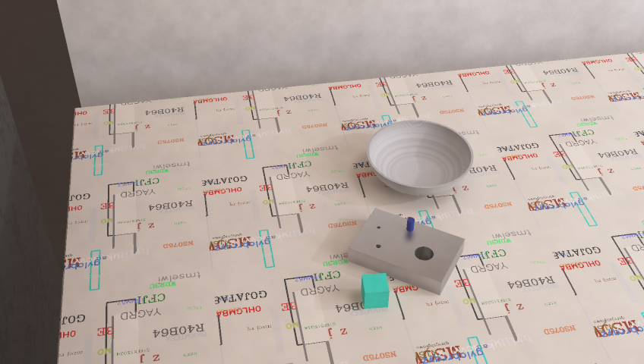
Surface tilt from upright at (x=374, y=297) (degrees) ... 0
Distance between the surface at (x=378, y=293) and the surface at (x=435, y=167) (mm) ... 266
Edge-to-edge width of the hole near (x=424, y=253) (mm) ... 23
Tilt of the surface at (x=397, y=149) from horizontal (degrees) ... 37
